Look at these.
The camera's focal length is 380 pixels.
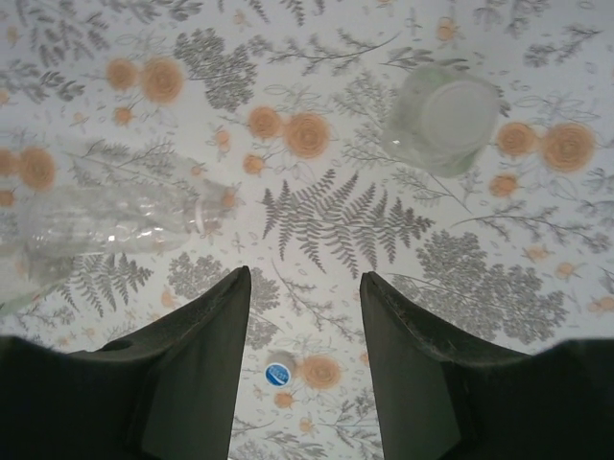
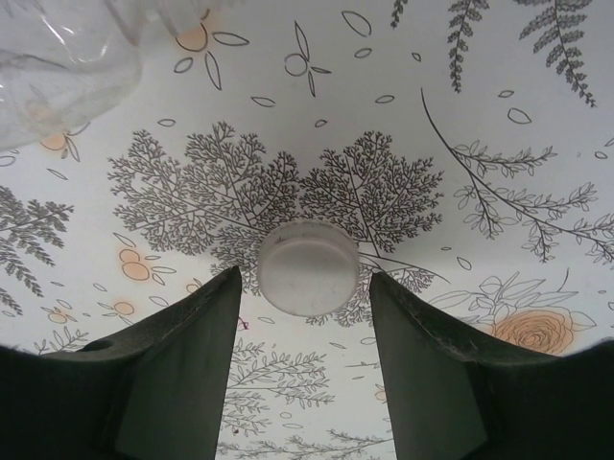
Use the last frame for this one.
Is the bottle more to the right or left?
Left.
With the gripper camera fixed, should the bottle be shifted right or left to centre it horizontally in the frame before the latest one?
Right.
